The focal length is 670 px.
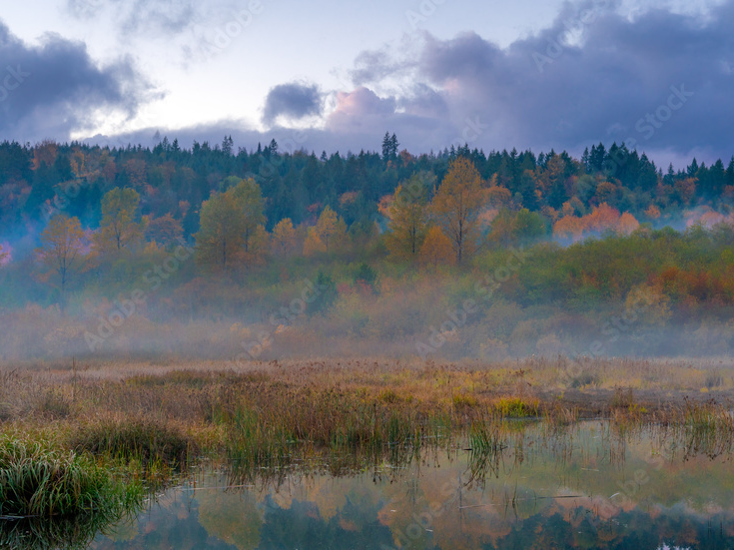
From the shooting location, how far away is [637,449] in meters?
15.8

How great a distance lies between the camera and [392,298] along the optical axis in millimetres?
56399

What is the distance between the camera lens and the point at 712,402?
21.3 metres

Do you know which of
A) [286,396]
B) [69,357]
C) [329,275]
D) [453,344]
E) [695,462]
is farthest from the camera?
[329,275]

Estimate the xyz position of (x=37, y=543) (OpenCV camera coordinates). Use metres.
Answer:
(-4.39, 3.57, 8.86)

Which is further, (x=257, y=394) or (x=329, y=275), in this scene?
(x=329, y=275)

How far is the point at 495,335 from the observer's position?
5050 cm

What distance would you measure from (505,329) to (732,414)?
30906mm

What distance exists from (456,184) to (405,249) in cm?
737

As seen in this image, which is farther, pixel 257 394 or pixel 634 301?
pixel 634 301

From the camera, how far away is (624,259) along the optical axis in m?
57.9

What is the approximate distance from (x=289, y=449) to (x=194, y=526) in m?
5.10

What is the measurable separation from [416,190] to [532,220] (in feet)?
59.5

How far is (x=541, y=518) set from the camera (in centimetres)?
1052

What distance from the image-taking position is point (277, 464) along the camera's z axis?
13.8 m

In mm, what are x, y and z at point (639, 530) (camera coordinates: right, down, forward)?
(4119, 3864, 10158)

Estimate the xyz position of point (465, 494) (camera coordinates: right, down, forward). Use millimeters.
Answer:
(1742, 3875, 11822)

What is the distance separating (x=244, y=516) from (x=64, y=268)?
71.0 m

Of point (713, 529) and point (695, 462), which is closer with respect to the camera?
point (713, 529)

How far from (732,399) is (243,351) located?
97.0ft

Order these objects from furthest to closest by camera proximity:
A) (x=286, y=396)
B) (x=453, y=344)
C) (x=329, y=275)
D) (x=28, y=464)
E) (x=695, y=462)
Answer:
(x=329, y=275) → (x=453, y=344) → (x=286, y=396) → (x=695, y=462) → (x=28, y=464)

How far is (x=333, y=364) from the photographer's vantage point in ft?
115

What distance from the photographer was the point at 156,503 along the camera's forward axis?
10.9 metres
